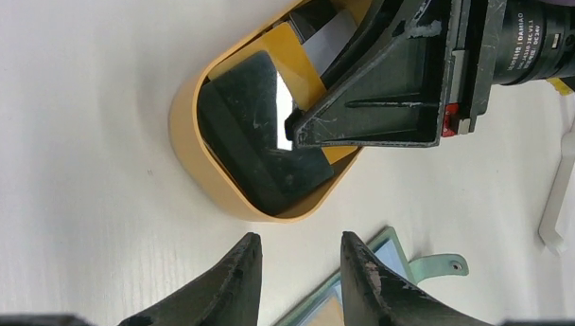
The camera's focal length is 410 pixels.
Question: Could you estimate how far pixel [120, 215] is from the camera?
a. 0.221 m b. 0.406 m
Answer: a

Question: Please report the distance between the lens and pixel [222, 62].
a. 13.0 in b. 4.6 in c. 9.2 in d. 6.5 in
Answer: c

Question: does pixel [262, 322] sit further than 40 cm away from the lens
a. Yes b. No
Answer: b

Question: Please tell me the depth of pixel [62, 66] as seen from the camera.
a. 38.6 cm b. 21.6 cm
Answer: b

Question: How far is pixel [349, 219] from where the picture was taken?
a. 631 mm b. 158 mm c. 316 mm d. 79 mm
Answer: c

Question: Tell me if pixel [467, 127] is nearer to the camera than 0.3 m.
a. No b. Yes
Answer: b

